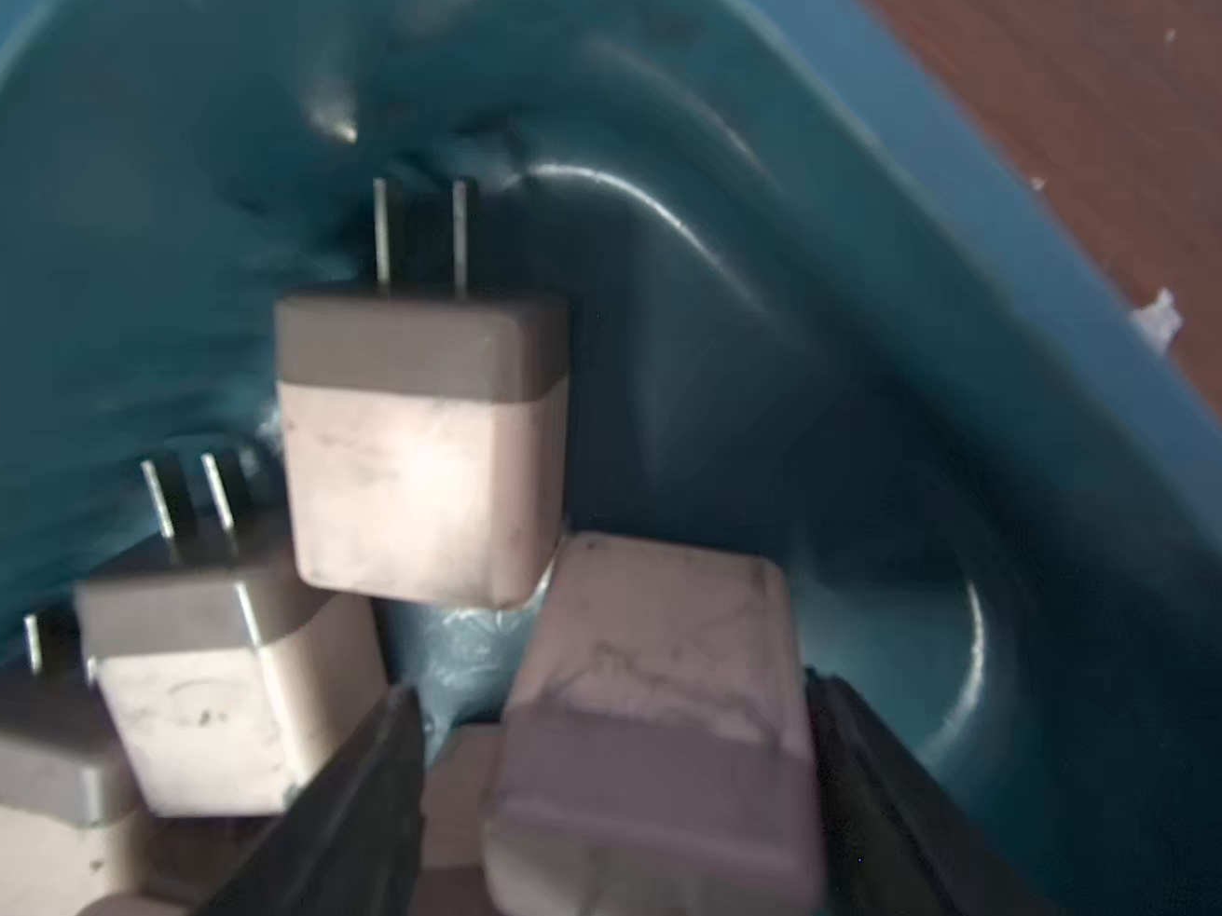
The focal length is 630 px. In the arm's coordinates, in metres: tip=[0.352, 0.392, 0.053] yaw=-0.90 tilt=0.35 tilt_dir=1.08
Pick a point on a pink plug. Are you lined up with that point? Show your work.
Pink plug: at (649, 676)
Going straight down, the gripper lands at: (610, 729)
Error right in the picture ≈ 0.005 m
Error up in the picture ≈ 0.015 m
Picture right, in the arm's axes = (cos(yaw), sin(yaw)) = (cos(-0.90), sin(-0.90)) = (0.622, -0.783)
Picture up, in the arm's axes = (-sin(yaw), cos(yaw)) = (0.783, 0.622)
Move = error right * picture right + error up * picture up = 0.005 * (0.622, -0.783) + 0.015 * (0.783, 0.622) = (0.015, 0.005) m
New position = tip + move = (0.352, 0.392) + (0.015, 0.005) = (0.367, 0.397) m
Distance to move = sqrt(0.015^2 + 0.005^2) = 0.016 m
Lined up (within 0.02 m)? 0.016 < 0.02, so yes
